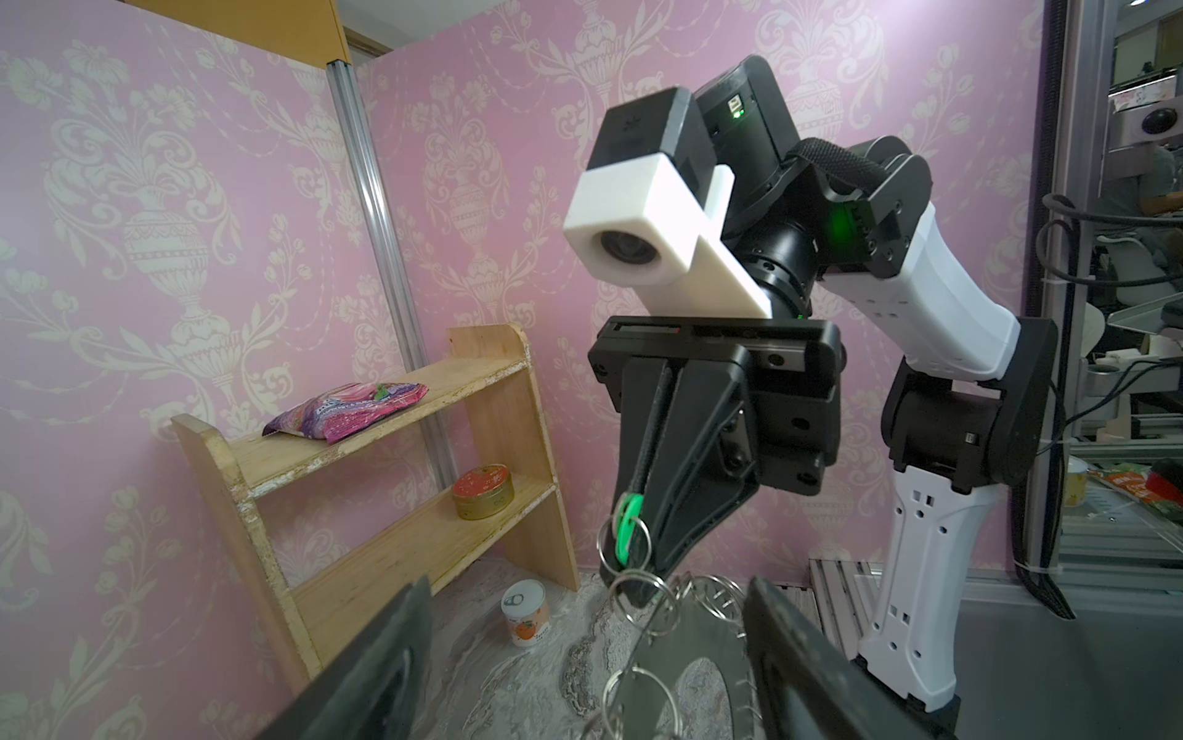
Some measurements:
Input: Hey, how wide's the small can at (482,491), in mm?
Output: 94 mm.
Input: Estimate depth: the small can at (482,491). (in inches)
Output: 26.0 in.
